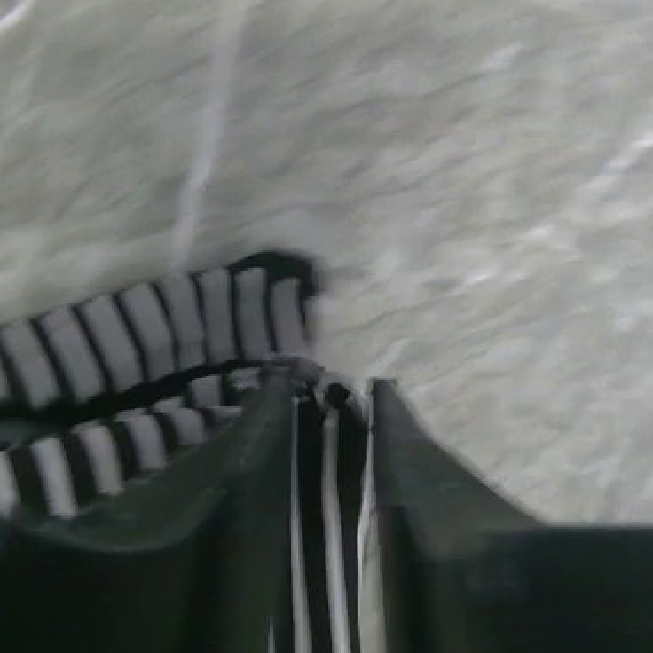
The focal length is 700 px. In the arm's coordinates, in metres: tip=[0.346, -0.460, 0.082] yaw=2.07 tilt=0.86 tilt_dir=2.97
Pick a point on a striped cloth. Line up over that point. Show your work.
Striped cloth: at (48, 410)
Spot straight below the gripper: (222, 331)
Gap right in the image ≈ -0.047 m
Gap up in the image ≈ -0.013 m
Image right, in the arm's axes = (cos(yaw), sin(yaw)) = (cos(2.07), sin(2.07)) = (-0.479, 0.878)
Image up, in the arm's axes = (-sin(yaw), cos(yaw)) = (-0.878, -0.479)
Move = gap right × image right + gap up × image up = -0.047 × (-0.479, 0.878) + (-0.013) × (-0.878, -0.479) = (0.034, -0.035) m
New position = tip + move = (0.346, -0.460) + (0.034, -0.035) = (0.380, -0.495) m
Distance to move = √(0.034² + (-0.035)²) = 0.049 m
Lined up to begin with (within 0.02 m)? 0.049 ≥ 0.02, so no
